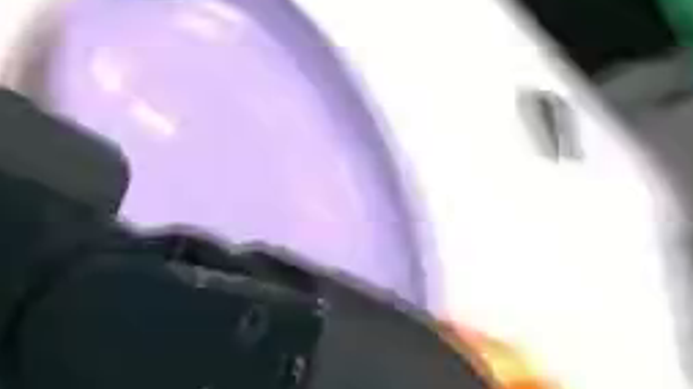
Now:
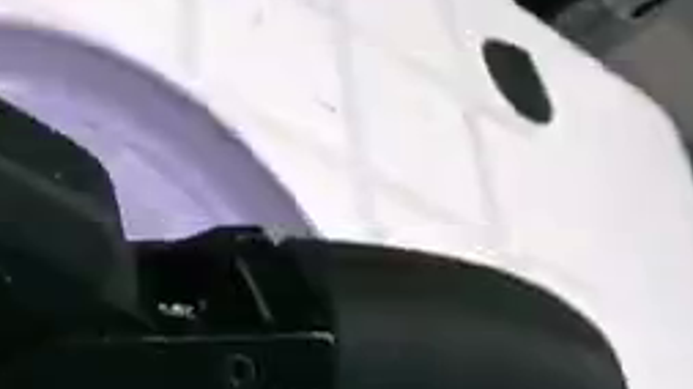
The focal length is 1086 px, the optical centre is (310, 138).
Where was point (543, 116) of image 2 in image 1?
[574, 156]
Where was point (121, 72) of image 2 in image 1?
[293, 18]
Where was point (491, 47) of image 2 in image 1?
[532, 92]
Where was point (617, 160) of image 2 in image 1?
[613, 214]
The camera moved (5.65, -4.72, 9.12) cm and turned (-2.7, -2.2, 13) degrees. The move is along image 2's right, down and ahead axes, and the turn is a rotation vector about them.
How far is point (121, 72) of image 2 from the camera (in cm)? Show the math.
Same point in image 1: (293, 18)
Lens distortion: small
With the camera's turn undone = (293, 18) rotated by (2.7, 2.2, -13) degrees = (302, -31)
Parallax in x = 302 - 121 = 181 px
Pixels from centre = 302 - 310 = -8 px
Depth = (focal length · move right - pixels from centre · move ahead) / parallax = (1086 · 5.65 - (-8) · 9.12) / 181 = (6135.9 - (-72.96)) / 181 = 6208.86 / 181 = 34.3 cm
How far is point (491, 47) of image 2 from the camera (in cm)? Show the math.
Same point in image 1: (532, 92)
Lens distortion: small
With the camera's turn undone = (532, 92) rotated by (2.7, 2.2, -13) degrees = (554, -14)
Parallax in x = 554 - 491 = 63 px
Pixels from centre = 554 - 310 = 244 px
Depth = (focal length · move right - pixels from centre · move ahead) / parallax = (1086 · 5.65 - 244 · 9.12) / 63 = (6135.9 - 2225.28) / 63 = 3910.62 / 63 = 62.1 cm
